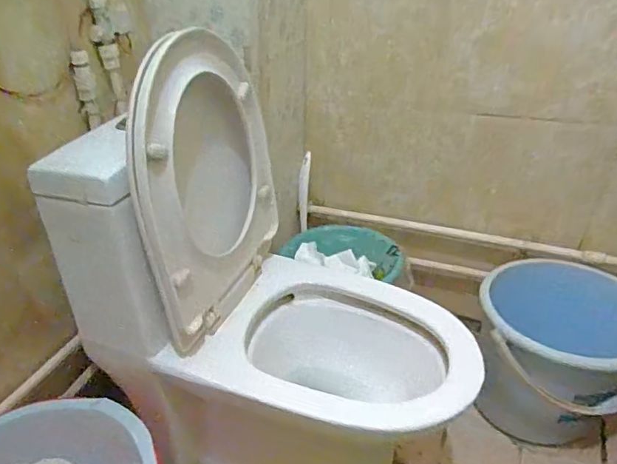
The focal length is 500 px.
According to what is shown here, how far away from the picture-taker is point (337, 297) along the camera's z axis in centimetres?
98.3

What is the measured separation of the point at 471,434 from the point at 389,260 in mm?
417

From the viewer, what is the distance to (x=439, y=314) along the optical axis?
0.901 metres

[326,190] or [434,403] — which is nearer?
[434,403]

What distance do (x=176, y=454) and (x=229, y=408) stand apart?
0.143 metres

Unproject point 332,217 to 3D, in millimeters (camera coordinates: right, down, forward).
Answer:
(57, -36, 1419)

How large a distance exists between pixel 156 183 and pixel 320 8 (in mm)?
727

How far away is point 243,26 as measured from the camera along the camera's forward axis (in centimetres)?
102.0

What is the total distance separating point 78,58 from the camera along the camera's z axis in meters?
0.883

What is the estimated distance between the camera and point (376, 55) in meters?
1.246

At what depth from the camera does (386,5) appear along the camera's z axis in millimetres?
1189

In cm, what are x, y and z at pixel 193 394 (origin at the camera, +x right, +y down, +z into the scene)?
(-23.3, 32.9, 96.5)

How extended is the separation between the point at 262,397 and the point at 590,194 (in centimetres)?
85.2

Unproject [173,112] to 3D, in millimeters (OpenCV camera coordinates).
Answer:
(-180, -155, 662)

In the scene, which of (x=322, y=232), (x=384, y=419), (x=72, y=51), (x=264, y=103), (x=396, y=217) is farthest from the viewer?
(x=396, y=217)

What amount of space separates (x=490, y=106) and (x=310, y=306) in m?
0.610

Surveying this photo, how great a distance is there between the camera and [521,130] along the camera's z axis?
3.889ft

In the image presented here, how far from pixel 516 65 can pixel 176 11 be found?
70.8 centimetres

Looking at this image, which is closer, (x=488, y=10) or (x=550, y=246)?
(x=488, y=10)

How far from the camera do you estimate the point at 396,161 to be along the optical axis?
133.8 centimetres

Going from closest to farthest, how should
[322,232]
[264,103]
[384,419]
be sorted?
[384,419] < [264,103] < [322,232]

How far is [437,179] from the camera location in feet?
4.315

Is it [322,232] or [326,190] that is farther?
[326,190]
